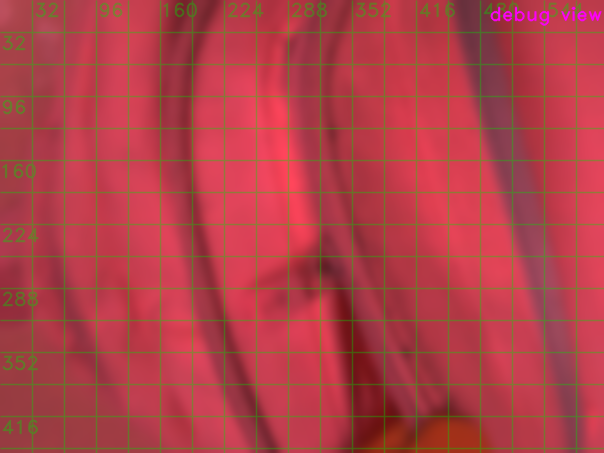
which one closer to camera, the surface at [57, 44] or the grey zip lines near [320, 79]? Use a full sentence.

Comparing the surface at [57, 44] and the grey zip lines near [320, 79], the smaller distance from the camera belongs to the grey zip lines near [320, 79].

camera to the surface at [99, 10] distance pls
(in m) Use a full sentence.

Seen from the camera, the surface at [99, 10] lies at a depth of 0.175 m.

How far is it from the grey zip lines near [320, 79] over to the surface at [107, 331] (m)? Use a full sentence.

The real-world distance between the grey zip lines near [320, 79] and the surface at [107, 331] is approximately 0.121 m.

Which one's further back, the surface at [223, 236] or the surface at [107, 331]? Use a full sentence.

Between the surface at [107, 331] and the surface at [223, 236], the one that lies farther from the camera is the surface at [107, 331].

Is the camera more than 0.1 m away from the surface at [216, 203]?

yes

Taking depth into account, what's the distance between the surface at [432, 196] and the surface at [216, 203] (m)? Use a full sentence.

The distance of the surface at [432, 196] from the surface at [216, 203] is about 0.054 m.

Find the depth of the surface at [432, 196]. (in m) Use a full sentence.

The depth at the surface at [432, 196] is 0.161 m.

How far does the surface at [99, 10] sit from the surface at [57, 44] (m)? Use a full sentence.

The surface at [57, 44] and the surface at [99, 10] sit about 0.103 m from each other.

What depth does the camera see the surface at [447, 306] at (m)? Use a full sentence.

The surface at [447, 306] is at a depth of 0.168 m.

